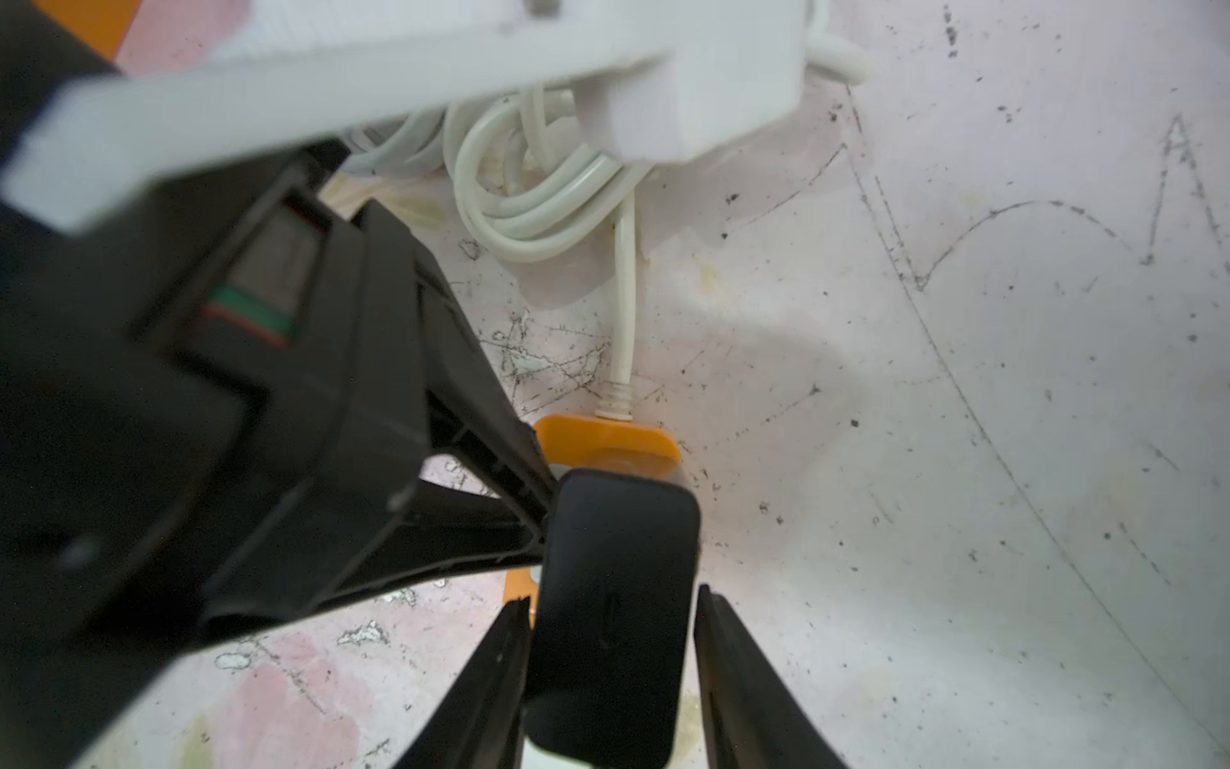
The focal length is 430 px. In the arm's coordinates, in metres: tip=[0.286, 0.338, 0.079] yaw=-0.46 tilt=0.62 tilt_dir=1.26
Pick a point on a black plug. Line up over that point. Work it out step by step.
Black plug: at (612, 612)
Going straight down, the gripper lands at: (611, 623)
Gap right in the picture ≈ 0.001 m
Gap up in the picture ≈ 0.006 m
Picture right, in the arm's axes = (cos(yaw), sin(yaw)) = (cos(-0.46), sin(-0.46)) = (0.896, -0.444)
Picture up, in the arm's axes = (-sin(yaw), cos(yaw)) = (0.444, 0.896)
Move = gap right × picture right + gap up × picture up = 0.001 × (0.896, -0.444) + 0.006 × (0.444, 0.896) = (0.004, 0.005) m
New position = tip + move = (0.286, 0.338) + (0.004, 0.005) = (0.290, 0.343) m
Length of the move = √(0.004² + 0.005²) = 0.006 m
Lined up before moving (within 0.02 m)? 0.006 < 0.02, so yes
